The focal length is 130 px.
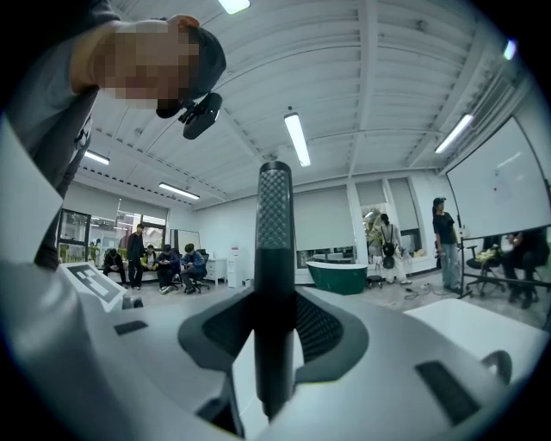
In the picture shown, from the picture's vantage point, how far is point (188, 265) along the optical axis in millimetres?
2582

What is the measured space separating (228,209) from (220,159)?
198.1cm

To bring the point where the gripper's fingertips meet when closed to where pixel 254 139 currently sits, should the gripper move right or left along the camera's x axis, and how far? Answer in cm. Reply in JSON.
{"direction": "left", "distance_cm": 39.3}

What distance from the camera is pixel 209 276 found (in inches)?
135.93

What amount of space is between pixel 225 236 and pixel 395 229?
4660 millimetres

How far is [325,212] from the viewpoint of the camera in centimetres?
325.7

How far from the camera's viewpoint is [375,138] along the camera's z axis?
185.9 centimetres

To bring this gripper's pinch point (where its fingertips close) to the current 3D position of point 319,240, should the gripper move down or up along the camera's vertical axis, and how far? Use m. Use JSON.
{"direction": "down", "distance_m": 0.408}

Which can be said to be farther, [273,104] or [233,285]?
[233,285]

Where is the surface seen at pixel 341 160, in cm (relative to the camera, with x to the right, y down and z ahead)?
(145.8, -142.4, 264.6)

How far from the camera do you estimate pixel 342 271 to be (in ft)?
7.118

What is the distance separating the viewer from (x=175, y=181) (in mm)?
2884

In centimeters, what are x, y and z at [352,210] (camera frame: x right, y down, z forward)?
(182.5, -29.6, 291.5)

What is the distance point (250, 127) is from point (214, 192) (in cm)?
242.8

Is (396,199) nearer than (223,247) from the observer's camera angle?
Yes

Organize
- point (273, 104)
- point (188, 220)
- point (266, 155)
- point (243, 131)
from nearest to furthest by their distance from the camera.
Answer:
point (273, 104), point (243, 131), point (266, 155), point (188, 220)

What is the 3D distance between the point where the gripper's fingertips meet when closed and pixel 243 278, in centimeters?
387.0

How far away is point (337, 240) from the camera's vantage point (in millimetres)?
3062

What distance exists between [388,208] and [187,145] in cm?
456.4

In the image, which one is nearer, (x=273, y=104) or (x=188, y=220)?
(x=273, y=104)

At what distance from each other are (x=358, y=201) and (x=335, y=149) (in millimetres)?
1401

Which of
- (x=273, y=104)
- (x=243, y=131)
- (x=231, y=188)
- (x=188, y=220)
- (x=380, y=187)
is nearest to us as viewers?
(x=273, y=104)

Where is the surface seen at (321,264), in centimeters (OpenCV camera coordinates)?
(91.9, 88.4, 258.3)

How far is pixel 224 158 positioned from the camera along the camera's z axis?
2.407m

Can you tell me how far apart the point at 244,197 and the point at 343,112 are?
10.912 feet

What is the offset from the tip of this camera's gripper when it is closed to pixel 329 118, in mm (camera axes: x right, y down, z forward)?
(800, -1657, 1502)

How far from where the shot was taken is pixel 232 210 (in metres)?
4.076
